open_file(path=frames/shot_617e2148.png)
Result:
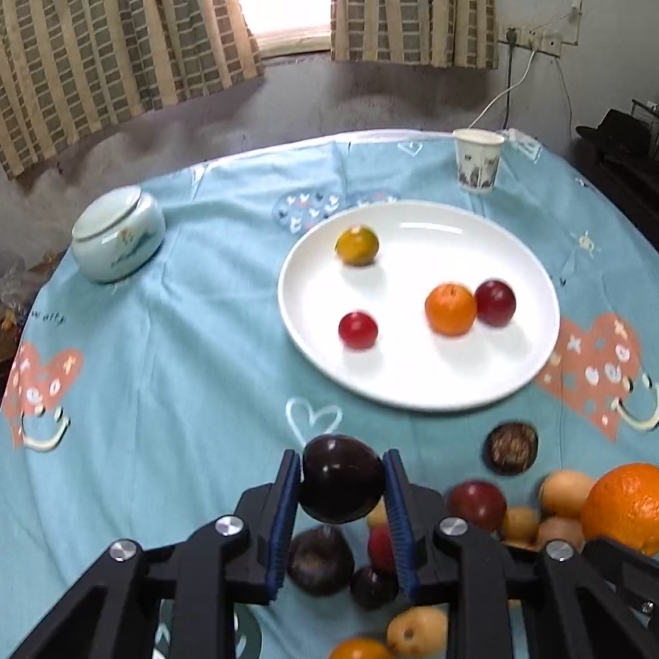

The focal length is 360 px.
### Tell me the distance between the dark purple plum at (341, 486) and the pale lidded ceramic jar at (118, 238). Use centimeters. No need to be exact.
~40 centimeters

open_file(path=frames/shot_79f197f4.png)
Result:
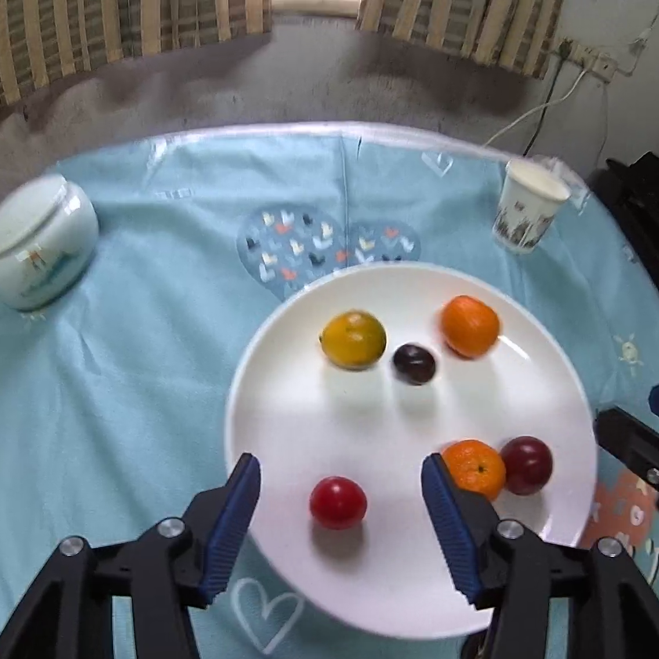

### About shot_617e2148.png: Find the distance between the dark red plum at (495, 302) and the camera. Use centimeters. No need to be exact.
~28 centimeters

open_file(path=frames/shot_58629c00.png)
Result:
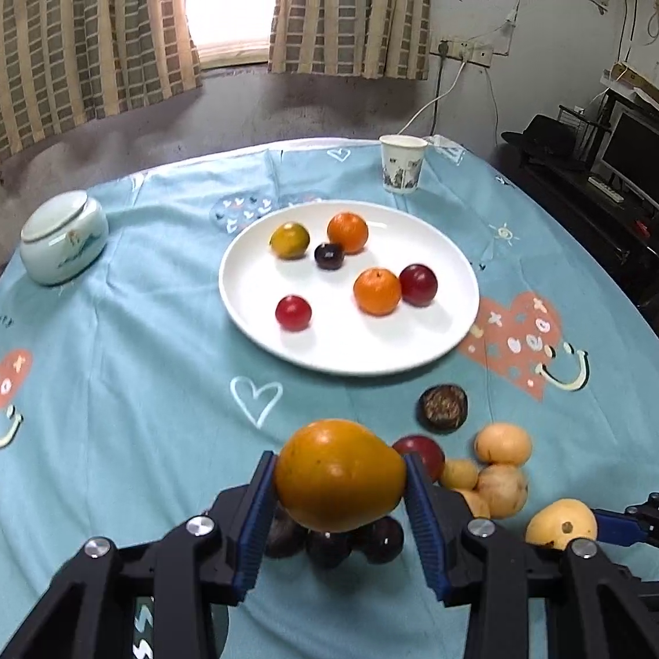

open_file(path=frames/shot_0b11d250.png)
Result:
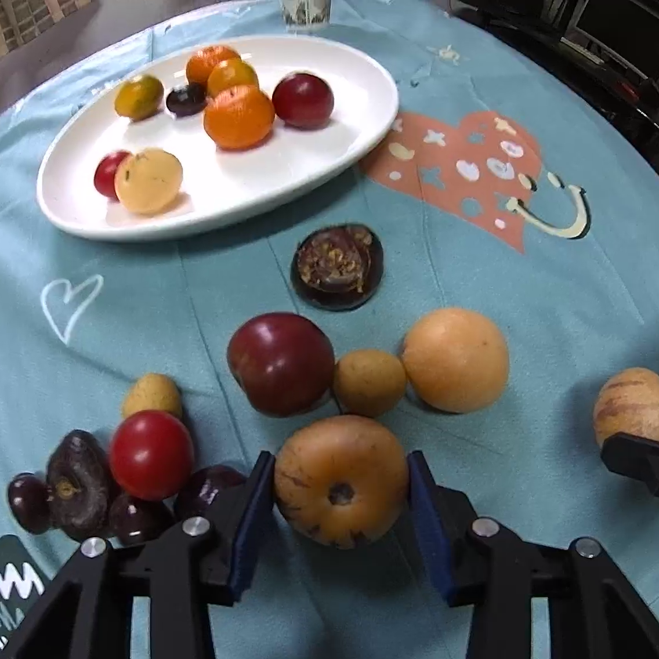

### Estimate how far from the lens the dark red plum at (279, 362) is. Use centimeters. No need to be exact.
~12 centimeters

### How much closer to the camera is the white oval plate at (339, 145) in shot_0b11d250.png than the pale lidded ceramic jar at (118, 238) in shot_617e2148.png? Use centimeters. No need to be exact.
16 centimeters

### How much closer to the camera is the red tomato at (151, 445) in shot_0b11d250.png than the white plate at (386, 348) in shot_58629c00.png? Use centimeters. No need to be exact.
21 centimeters

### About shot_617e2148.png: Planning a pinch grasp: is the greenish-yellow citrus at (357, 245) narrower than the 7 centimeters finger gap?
yep

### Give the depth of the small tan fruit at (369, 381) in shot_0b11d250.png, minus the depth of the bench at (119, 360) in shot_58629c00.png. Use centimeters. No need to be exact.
-16 centimeters

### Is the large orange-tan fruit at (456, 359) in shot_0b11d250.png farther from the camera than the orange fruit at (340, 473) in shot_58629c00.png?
yep

